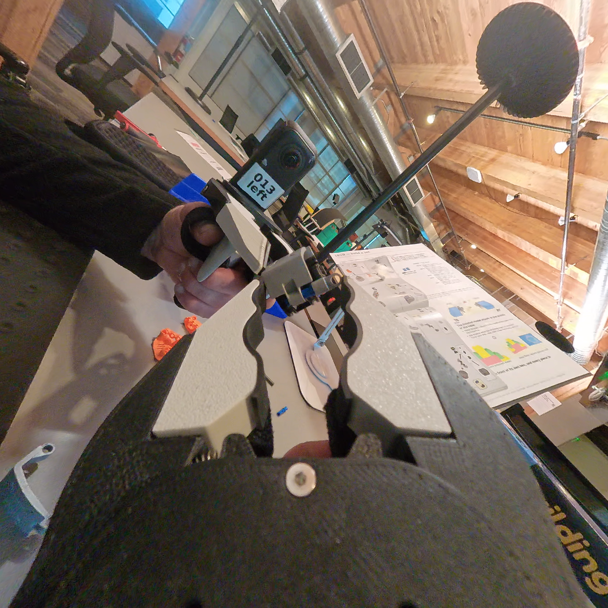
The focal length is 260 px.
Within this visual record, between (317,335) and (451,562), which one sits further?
(317,335)

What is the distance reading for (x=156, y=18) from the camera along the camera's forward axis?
3757 millimetres

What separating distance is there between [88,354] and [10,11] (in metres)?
0.558

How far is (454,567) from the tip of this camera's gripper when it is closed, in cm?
12.8

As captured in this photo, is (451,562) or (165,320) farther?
(165,320)

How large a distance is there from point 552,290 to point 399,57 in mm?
4734

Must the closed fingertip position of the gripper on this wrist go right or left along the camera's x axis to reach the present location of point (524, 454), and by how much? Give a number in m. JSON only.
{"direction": "right", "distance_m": 0.245}

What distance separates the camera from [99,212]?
0.869 ft

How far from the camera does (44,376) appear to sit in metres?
0.193

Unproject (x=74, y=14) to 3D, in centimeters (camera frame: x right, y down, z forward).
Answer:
(-316.2, -399.1, 351.6)

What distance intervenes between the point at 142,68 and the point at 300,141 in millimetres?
1920

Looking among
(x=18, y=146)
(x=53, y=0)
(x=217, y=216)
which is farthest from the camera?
(x=53, y=0)

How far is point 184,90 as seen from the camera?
6.470ft

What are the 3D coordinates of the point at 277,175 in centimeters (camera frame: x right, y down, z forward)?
(-2.6, -12.6, 25.0)

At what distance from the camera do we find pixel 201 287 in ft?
0.745

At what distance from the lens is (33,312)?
0.200m

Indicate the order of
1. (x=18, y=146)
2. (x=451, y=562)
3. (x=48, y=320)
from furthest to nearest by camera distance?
1. (x=18, y=146)
2. (x=48, y=320)
3. (x=451, y=562)

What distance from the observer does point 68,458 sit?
0.174 m

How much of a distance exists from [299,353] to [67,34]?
17.961 ft

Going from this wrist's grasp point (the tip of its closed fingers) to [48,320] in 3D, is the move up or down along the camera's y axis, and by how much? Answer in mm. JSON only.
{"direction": "down", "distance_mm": 28}

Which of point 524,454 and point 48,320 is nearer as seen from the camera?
point 48,320

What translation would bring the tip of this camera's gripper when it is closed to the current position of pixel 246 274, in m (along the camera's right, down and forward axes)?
(-0.053, -0.012, 0.080)

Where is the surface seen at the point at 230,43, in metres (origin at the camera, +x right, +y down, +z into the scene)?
(-1.350, -4.751, 4.658)

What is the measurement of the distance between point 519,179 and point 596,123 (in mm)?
944

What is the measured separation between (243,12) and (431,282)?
6.527 meters

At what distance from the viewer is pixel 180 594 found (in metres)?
0.037

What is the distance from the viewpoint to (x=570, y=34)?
2.611ft
